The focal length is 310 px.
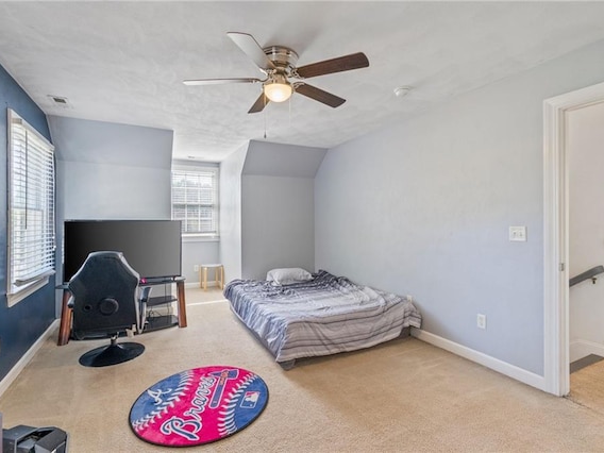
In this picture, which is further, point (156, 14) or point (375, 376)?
point (375, 376)

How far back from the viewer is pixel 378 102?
121 inches

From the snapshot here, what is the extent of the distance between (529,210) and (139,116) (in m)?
3.83

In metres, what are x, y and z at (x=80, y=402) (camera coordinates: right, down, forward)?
(-1.58, 1.25, 2.13)

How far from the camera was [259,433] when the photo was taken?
1.87 meters

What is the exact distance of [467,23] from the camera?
188 centimetres

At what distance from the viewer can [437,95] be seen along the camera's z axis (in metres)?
2.92

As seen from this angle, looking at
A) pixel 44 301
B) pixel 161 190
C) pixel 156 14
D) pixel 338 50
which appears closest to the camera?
pixel 156 14

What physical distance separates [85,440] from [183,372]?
0.88 metres

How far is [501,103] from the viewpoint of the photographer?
266cm

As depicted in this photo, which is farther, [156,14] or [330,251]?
[330,251]

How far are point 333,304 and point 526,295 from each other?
1.70m

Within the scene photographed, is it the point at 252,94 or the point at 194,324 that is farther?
the point at 194,324

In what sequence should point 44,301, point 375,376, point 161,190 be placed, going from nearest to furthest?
point 375,376 < point 44,301 < point 161,190

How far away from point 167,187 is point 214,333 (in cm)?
222

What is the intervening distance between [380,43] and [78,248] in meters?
3.64

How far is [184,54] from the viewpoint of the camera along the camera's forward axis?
2.11 meters

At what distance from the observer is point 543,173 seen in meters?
2.38

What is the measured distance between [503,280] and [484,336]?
1.78ft

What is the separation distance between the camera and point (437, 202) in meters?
3.21

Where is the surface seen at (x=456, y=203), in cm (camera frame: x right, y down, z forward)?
(147, -22, 302)

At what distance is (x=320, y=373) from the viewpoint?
8.64ft

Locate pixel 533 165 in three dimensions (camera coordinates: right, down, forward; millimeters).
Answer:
(1771, -470, 2456)
